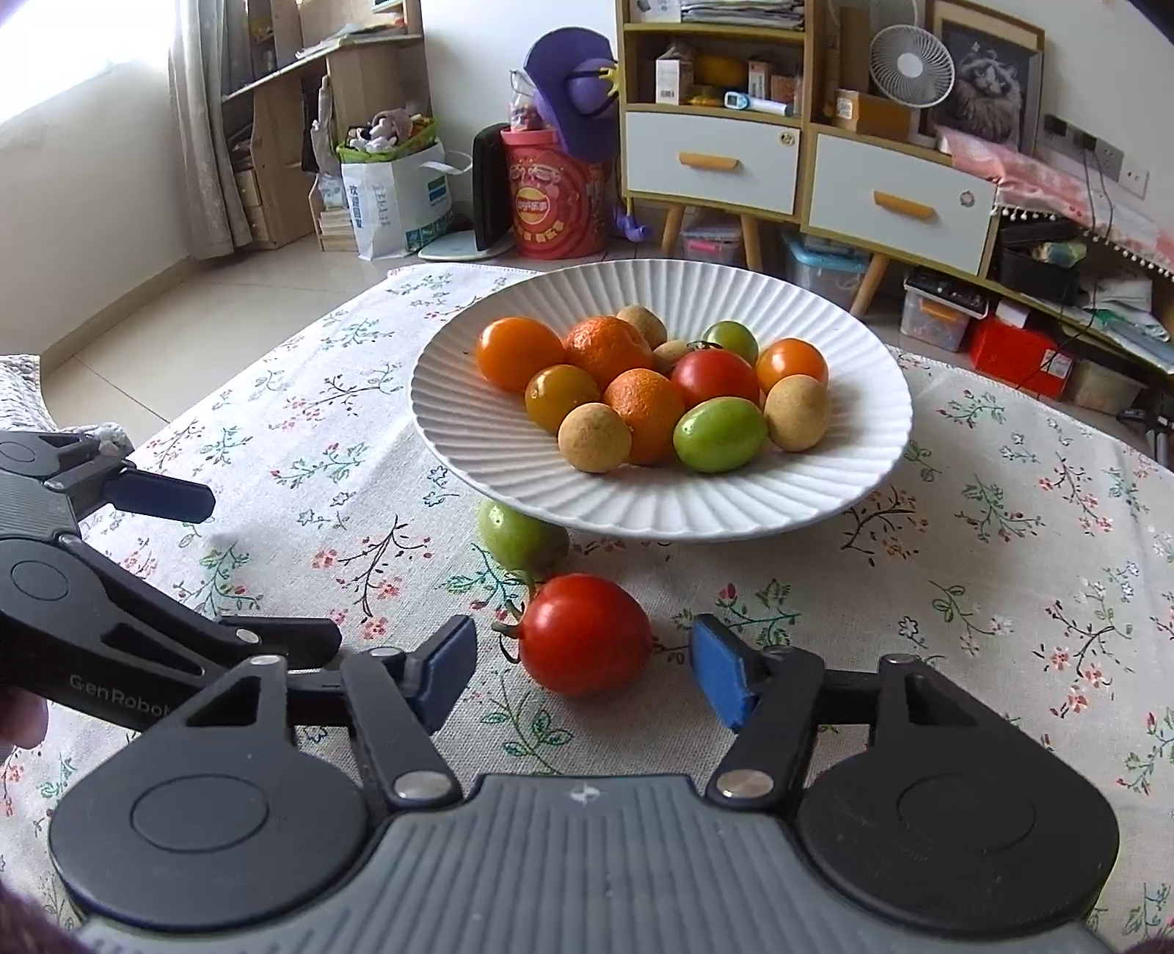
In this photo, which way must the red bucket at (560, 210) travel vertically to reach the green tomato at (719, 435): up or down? down
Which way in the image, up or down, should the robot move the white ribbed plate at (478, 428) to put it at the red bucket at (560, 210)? up
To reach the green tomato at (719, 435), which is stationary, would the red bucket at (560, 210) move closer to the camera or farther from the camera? closer
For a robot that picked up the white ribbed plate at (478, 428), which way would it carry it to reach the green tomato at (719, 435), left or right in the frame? right
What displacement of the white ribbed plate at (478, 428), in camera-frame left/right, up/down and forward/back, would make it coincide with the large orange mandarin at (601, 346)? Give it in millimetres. right by 47, then up by 37, then forward by 17
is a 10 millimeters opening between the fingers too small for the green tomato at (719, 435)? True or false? true
